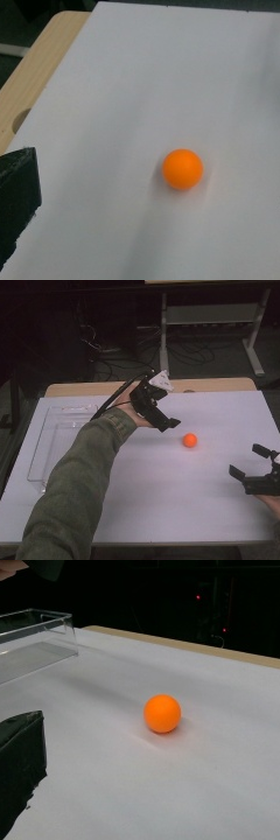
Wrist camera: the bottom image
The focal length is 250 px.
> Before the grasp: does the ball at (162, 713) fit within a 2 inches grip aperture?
yes
